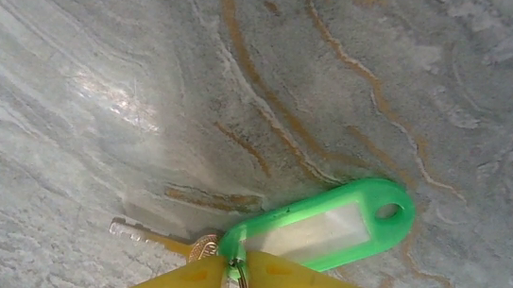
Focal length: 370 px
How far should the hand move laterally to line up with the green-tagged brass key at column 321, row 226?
right 2.1 cm
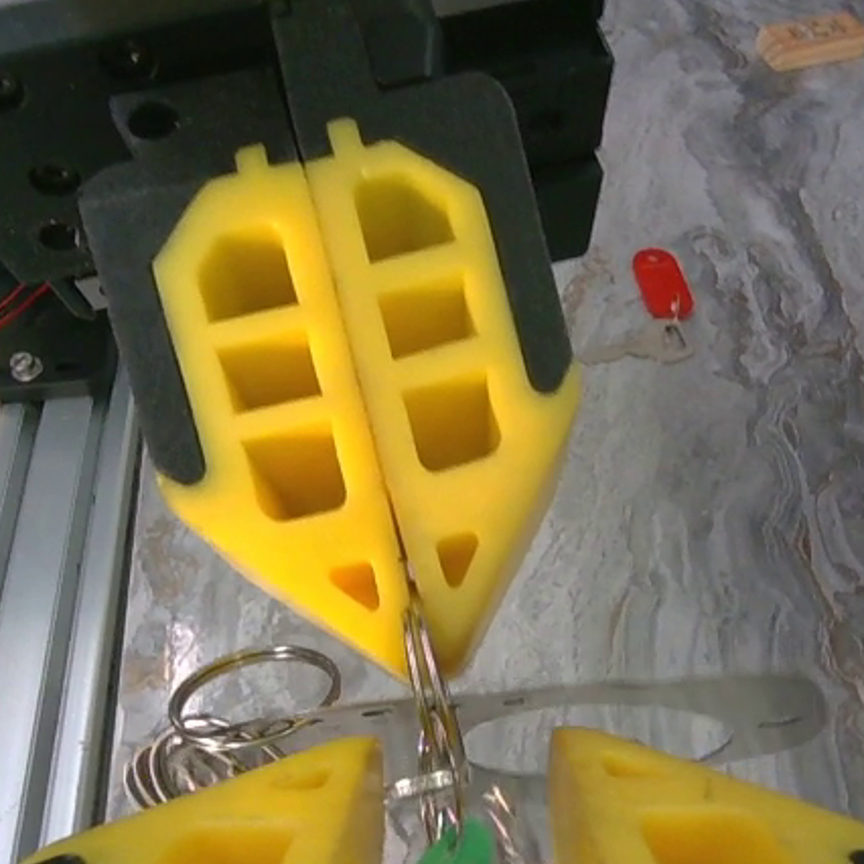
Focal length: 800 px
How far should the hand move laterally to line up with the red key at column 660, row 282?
right 9.7 cm
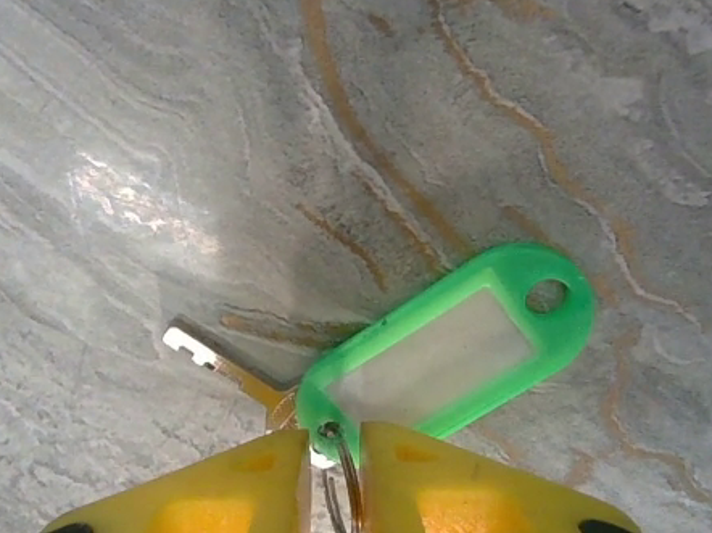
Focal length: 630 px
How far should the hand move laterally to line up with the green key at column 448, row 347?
right 1.7 cm
